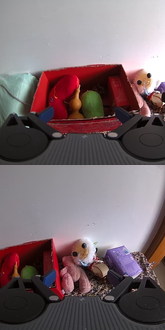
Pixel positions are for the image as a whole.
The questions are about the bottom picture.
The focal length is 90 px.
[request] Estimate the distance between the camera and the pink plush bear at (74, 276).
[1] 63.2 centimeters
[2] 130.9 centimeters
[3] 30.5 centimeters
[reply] [3] 30.5 centimeters
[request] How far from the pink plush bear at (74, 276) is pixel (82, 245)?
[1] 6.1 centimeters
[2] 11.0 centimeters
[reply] [2] 11.0 centimeters
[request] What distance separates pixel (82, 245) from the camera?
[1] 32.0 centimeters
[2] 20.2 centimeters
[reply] [1] 32.0 centimeters
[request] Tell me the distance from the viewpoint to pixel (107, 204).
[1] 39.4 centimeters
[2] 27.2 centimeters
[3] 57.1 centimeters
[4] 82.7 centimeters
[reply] [2] 27.2 centimeters
